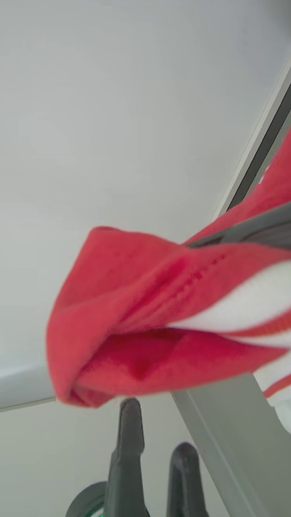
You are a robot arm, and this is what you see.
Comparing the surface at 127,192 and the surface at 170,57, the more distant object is the surface at 127,192.
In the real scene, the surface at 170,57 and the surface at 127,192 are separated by 0.223 meters, point to point.
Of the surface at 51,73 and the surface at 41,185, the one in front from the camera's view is the surface at 51,73.
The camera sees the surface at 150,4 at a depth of 0.385 meters.
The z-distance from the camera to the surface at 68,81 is 0.410 meters.
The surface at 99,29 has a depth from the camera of 0.385 meters.
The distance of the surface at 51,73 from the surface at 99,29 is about 0.085 meters.
